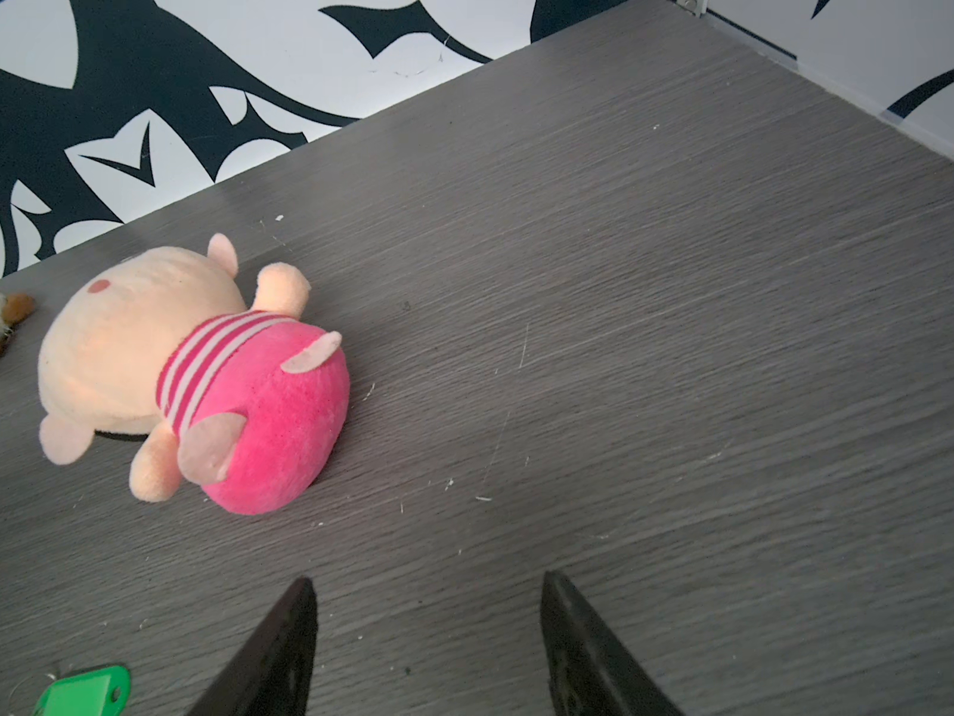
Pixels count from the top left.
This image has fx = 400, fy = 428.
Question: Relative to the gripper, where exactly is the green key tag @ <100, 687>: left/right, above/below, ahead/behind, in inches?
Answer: Travel 6.2 in left, 5.1 in down and 1.8 in forward.

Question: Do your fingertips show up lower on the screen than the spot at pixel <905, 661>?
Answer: No.

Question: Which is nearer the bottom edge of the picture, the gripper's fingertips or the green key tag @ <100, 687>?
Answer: The green key tag @ <100, 687> is closer to the bottom edge than the gripper's fingertips.

